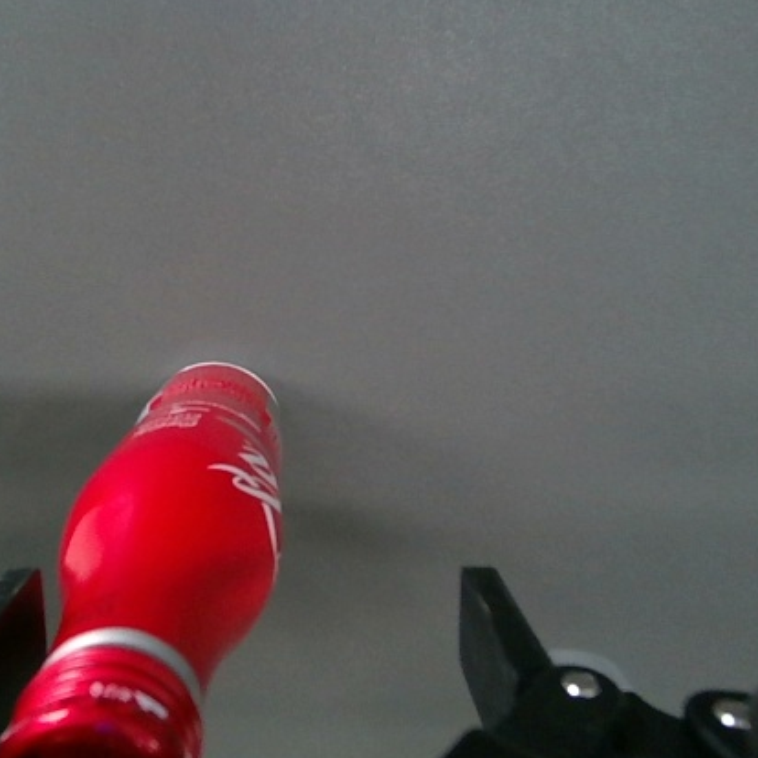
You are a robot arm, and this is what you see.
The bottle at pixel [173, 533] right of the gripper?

no

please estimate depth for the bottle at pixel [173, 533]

Looks like 0.134 m.

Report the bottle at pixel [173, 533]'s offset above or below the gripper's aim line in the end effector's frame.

Move 0.018 m up.

